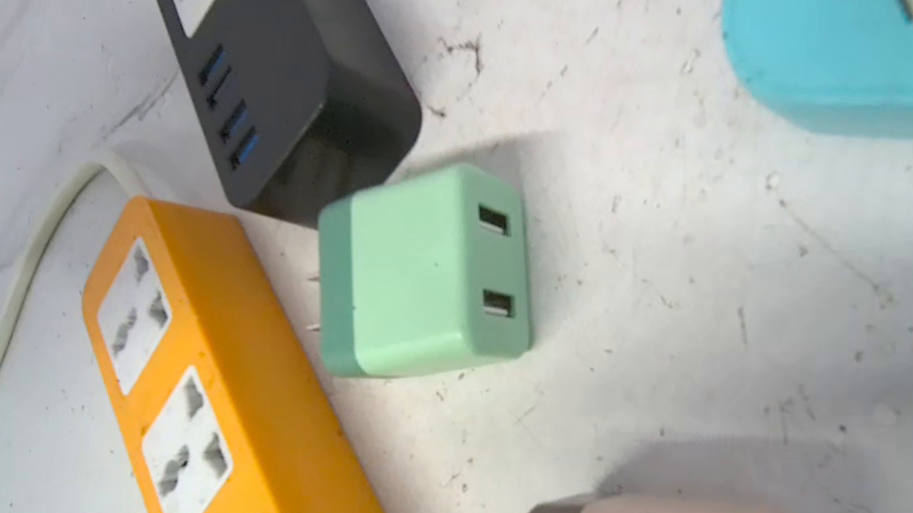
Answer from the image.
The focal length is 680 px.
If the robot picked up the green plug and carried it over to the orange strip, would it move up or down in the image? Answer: Down.
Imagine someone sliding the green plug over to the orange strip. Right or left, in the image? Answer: Left.
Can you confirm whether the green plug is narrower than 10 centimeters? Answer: Yes.
